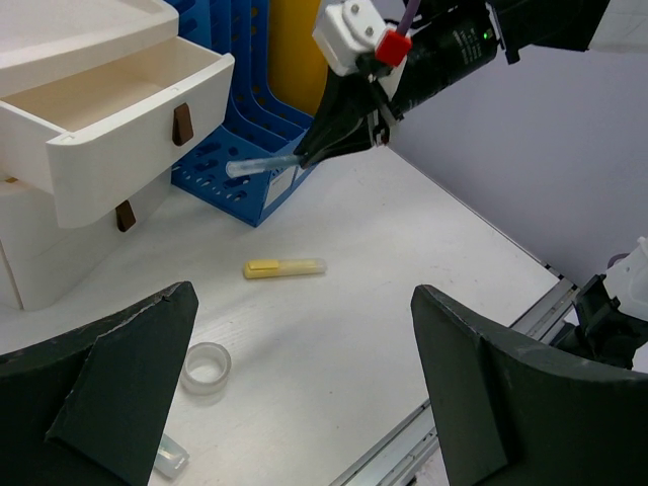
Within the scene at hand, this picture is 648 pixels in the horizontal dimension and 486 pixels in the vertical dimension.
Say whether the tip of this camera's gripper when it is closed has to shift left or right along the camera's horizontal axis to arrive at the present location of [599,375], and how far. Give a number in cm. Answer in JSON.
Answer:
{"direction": "right", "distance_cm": 5.0}

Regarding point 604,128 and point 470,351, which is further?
point 604,128

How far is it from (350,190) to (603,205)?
0.460m

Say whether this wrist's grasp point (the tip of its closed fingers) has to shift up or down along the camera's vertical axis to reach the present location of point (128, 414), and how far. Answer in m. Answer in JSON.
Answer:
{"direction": "down", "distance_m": 0.025}

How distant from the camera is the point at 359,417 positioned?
0.426 metres

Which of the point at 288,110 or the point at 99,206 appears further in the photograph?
the point at 288,110

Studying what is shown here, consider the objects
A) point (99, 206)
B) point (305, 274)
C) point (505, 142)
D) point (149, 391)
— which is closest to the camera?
point (149, 391)

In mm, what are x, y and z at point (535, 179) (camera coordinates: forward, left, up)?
(787, -436, 134)

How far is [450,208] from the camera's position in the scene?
808 mm

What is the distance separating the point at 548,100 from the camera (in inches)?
28.92

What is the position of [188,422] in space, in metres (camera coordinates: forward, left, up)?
(0.374, 0.121, -0.166)

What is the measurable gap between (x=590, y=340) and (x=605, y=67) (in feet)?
1.555

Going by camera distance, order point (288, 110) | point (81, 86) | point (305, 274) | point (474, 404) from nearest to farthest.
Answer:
point (474, 404)
point (81, 86)
point (305, 274)
point (288, 110)

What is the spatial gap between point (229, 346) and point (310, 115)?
38.6 centimetres

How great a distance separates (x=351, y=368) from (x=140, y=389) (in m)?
0.388

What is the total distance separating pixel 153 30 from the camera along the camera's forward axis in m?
0.406

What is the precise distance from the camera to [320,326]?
500 millimetres

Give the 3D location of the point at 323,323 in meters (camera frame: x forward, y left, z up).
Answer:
(0.505, -0.009, -0.097)

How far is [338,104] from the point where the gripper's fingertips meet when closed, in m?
0.249

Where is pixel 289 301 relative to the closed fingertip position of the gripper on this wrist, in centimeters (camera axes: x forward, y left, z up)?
(36.5, 3.0, -5.3)

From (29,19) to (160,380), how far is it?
1.262 ft

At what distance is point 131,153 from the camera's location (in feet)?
1.049

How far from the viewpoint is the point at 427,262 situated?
2.151 ft

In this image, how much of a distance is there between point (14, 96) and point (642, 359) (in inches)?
34.77

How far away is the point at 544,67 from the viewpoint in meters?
0.725

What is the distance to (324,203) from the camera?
2.276 ft

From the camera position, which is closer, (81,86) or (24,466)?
(24,466)
